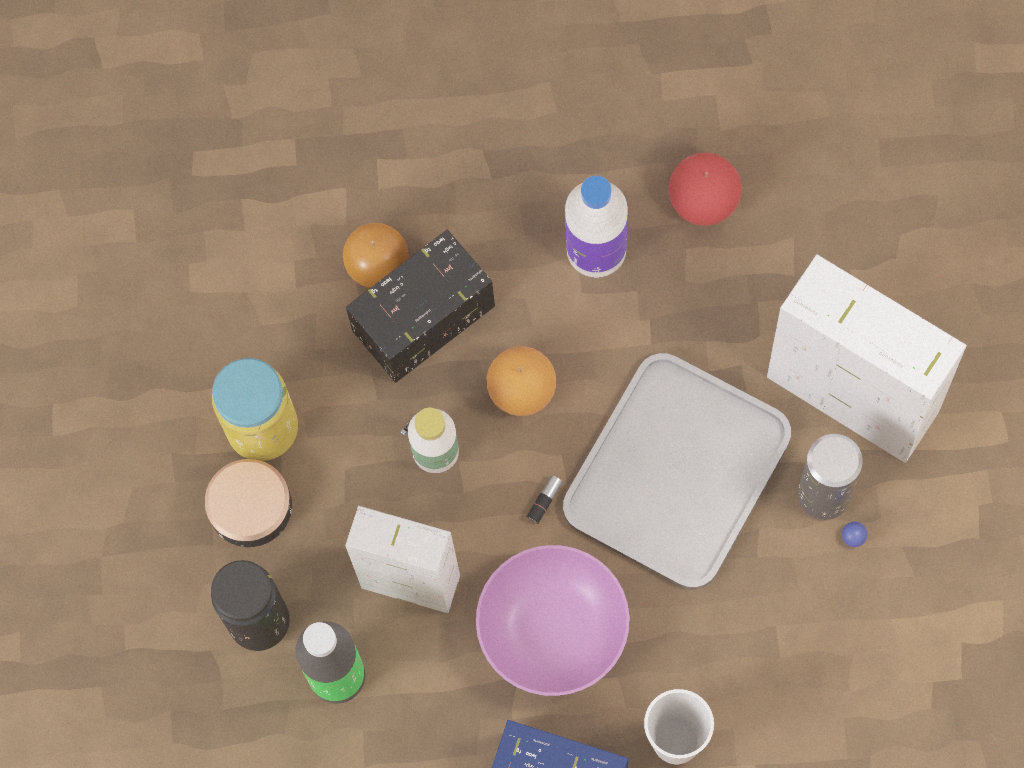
Looking at this photo, what's the depth of the box at pixel (421, 305), in feet?
Answer:
8.8 feet.
What depth would a depth sensor at the camera report for the bottle at pixel (330, 662), in feet?
Answer:
Depth: 8.2 feet.
Range to the spot at (310, 677), in feet?
Answer:
It's 8.3 feet away.
I want to know how far the spot at (538, 628) is from the camera. Give it in feet.
Answer:
The camera is 8.7 feet from the spot at (538, 628).
